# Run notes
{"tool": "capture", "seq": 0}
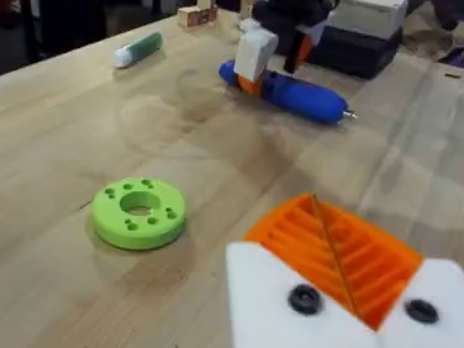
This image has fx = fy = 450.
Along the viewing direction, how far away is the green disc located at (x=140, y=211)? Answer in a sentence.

The distance from the camera to the green disc located at (x=140, y=211) comes out to 0.43 m.

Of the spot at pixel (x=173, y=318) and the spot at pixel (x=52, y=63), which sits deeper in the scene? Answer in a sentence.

Given the spot at pixel (x=173, y=318) and the spot at pixel (x=52, y=63), the farther one from the lens is the spot at pixel (x=52, y=63).

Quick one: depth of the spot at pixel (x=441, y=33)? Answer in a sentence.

The distance from the camera to the spot at pixel (x=441, y=33) is 1.32 m.

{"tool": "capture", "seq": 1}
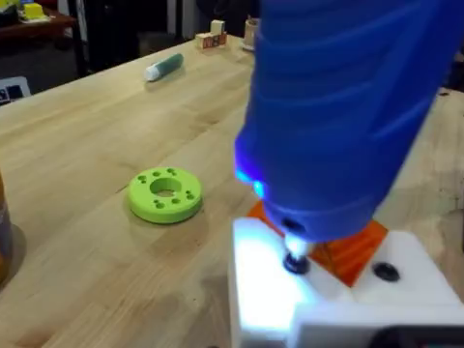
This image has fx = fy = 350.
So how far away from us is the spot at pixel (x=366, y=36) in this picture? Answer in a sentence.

The spot at pixel (x=366, y=36) appears at a camera distance of 0.08 m.

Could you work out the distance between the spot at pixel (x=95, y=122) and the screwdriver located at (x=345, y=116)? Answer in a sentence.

The vector from the spot at pixel (x=95, y=122) to the screwdriver located at (x=345, y=116) has a length of 0.54 m.

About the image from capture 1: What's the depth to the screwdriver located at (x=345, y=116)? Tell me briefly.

The depth of the screwdriver located at (x=345, y=116) is 0.09 m.

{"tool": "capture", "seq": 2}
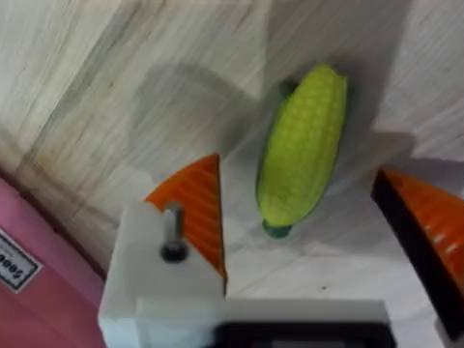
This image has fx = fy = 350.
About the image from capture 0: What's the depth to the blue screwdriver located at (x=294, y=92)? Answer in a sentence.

The camera sees the blue screwdriver located at (x=294, y=92) at a depth of 0.63 m.

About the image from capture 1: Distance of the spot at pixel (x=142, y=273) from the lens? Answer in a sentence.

Relative to the camera, the spot at pixel (x=142, y=273) sits at a depth of 0.34 m.

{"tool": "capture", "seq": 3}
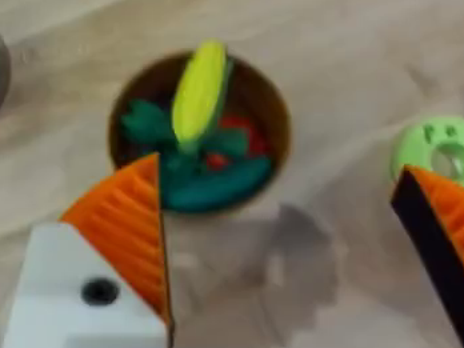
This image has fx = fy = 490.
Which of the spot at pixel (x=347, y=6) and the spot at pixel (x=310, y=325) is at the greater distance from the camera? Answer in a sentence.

Comparing how far the spot at pixel (x=347, y=6) and the spot at pixel (x=310, y=325) are from the camera, the farther is the spot at pixel (x=347, y=6).

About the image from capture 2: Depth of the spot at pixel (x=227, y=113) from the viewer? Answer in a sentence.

The estimated depth of the spot at pixel (x=227, y=113) from the camera is 0.19 m.

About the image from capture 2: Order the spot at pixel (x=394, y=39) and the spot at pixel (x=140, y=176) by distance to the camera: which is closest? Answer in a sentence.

Between the spot at pixel (x=394, y=39) and the spot at pixel (x=140, y=176), the one that comes first in depth is the spot at pixel (x=394, y=39).

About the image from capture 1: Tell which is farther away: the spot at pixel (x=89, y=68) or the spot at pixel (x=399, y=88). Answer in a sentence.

For the spot at pixel (x=89, y=68) versus the spot at pixel (x=399, y=88), the deeper object is the spot at pixel (x=89, y=68).

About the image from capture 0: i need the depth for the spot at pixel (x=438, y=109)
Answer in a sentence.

Judging by eye, the spot at pixel (x=438, y=109) is 0.73 m from the camera.

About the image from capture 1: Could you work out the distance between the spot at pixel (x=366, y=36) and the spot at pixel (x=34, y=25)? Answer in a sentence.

The distance separating the spot at pixel (x=366, y=36) and the spot at pixel (x=34, y=25) is roughly 1.57 m.

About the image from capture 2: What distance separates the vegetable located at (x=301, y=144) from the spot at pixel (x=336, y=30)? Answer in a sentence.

Taking depth into account, the vegetable located at (x=301, y=144) and the spot at pixel (x=336, y=30) are 0.06 m apart.

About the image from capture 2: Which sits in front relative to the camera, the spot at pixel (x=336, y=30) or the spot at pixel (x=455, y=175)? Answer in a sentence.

Measured from the camera, the closer of the spot at pixel (x=336, y=30) and the spot at pixel (x=455, y=175) is the spot at pixel (x=336, y=30).

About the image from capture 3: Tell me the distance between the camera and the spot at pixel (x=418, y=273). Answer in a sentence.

The distance from the camera to the spot at pixel (x=418, y=273) is 0.47 m.

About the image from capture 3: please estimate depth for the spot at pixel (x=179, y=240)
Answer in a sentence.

From where the picture was taken, the spot at pixel (x=179, y=240) is about 0.45 m away.

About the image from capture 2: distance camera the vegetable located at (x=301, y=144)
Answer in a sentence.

The depth at the vegetable located at (x=301, y=144) is 0.16 m.

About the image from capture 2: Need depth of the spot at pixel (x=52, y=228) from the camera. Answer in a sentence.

The depth at the spot at pixel (x=52, y=228) is 0.24 m.

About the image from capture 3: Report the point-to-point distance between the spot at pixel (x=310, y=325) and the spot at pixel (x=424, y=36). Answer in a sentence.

A string stretched from the spot at pixel (x=310, y=325) to the spot at pixel (x=424, y=36) would measure 0.33 m.

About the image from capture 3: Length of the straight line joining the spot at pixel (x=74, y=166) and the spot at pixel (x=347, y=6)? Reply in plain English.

Straight-line distance, the spot at pixel (x=74, y=166) to the spot at pixel (x=347, y=6): 0.34 m.

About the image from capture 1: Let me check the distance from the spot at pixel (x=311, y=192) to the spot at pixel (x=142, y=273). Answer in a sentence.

The distance of the spot at pixel (x=311, y=192) from the spot at pixel (x=142, y=273) is about 0.27 m.

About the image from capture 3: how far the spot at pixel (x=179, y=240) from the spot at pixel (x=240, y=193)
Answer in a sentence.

The spot at pixel (x=179, y=240) and the spot at pixel (x=240, y=193) are 0.09 m apart.

